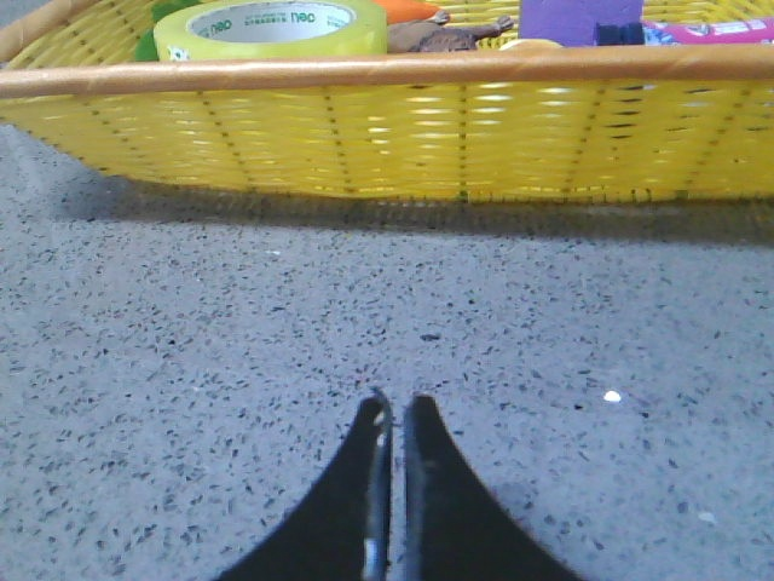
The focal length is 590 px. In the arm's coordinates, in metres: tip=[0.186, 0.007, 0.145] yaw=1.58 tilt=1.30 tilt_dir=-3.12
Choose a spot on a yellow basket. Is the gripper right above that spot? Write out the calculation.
Yellow basket: pixel (611, 124)
Going straight down, the gripper lands at: (409, 543)
Offset right in the image ≈ 0.077 m
Offset up in the image ≈ 0.110 m
Image right, in the arm's axes = (cos(yaw), sin(yaw)) = (cos(1.58), sin(1.58)) = (-0.009, 1.000)
Image up, in the arm's axes = (-sin(yaw), cos(yaw)) = (-1.000, -0.009)
Move = offset right * image right + offset up * image up = 0.077 * (-0.009, 1.000) + 0.110 * (-1.000, -0.009) = (-0.111, 0.076) m
Target = tip + move = (0.186, 0.007) + (-0.111, 0.076) = (0.075, 0.083) m
Length of the move = sqrt((-0.111)^2 + 0.076^2) = 0.135 m
Lined up (within 0.02 m)? 0.135 >= 0.02, so no
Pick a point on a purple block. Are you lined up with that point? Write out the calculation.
Purple block: pixel (562, 21)
Going straight down, the gripper lands at: (409, 543)
Offset right in the image ≈ 0.096 m
Offset up in the image ≈ 0.251 m
Image right, in the arm's axes = (cos(yaw), sin(yaw)) = (cos(1.58), sin(1.58)) = (-0.009, 1.000)
Image up, in the arm's axes = (-sin(yaw), cos(yaw)) = (-1.000, -0.009)
Move = offset right * image right + offset up * image up = 0.096 * (-0.009, 1.000) + 0.251 * (-1.000, -0.009) = (-0.252, 0.094) m
Target = tip + move = (0.186, 0.007) + (-0.252, 0.094) = (-0.066, 0.101) m
Length of the move = sqrt((-0.252)^2 + 0.094^2) = 0.269 m
Lined up (within 0.02 m)? 0.269 >= 0.02, so no
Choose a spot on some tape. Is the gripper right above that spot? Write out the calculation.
Tape: pixel (226, 29)
Going straight down, the gripper lands at: (409, 543)
Offset right in the image ≈ -0.080 m
Offset up in the image ≈ 0.257 m
Image right, in the arm's axes = (cos(yaw), sin(yaw)) = (cos(1.58), sin(1.58)) = (-0.009, 1.000)
Image up, in the arm's axes = (-sin(yaw), cos(yaw)) = (-1.000, -0.009)
Move = offset right * image right + offset up * image up = -0.080 * (-0.009, 1.000) + 0.257 * (-1.000, -0.009) = (-0.256, -0.082) m
Target = tip + move = (0.186, 0.007) + (-0.256, -0.082) = (-0.070, -0.075) m
Length of the move = sqrt((-0.256)^2 + (-0.082)^2) = 0.269 m
Lined up (within 0.02 m)? 0.269 >= 0.02, so no
